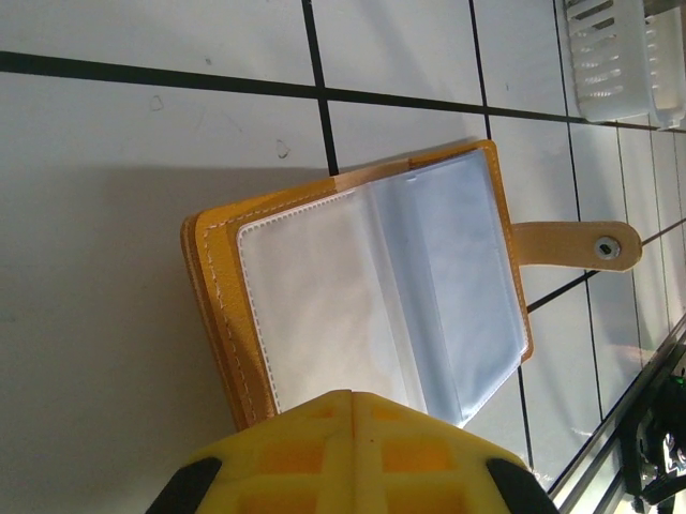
Query: Between point (564, 275) and point (127, 413), which is nearer the lens?
Result: point (127, 413)
Query: Tell me the distance between the camera and point (653, 258). Use inches.
Result: about 14.9 inches
Query: Looking at this photo, is point (528, 154) or point (316, 293) farther from where the picture was taken?
Result: point (528, 154)
Query: Given 4.5 inches, is point (552, 310) nearer the camera than that? Reply YES or NO.
Result: NO
